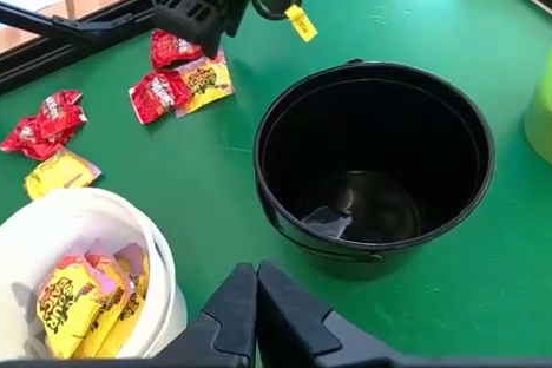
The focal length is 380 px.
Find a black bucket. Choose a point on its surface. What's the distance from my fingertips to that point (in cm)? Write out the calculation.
Where the fingertips would meet: at (258, 277), depth ≈ 10.9 cm
Black bucket: at (375, 151), depth ≈ 33.5 cm
Ahead = object depth - fingertip depth = 33.5 - 10.9 = 22.6 cm
Right of the fingertips ≈ 12.4 cm
Down from the fingertips ≈ -7.2 cm
Distance = √(ahead² + right² + down²) = √(22.6² + 12.4² + (-7.2)²) = 26.8 cm
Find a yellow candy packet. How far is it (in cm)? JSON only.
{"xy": [205, 74], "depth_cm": 46.9}
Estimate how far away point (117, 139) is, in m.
0.463
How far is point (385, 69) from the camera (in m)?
0.274
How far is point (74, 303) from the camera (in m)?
0.273
